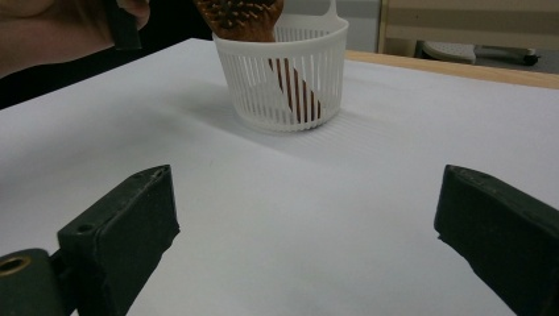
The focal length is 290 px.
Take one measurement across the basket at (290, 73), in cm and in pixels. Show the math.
Physical size ≈ 12.1 cm
Edges: (229, 90), (343, 57)
Apparent size = √((343 − 229)² + (90 − 57)²) = 119 px
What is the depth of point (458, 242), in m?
0.09
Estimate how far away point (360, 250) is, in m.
0.18
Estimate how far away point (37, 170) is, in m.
0.30
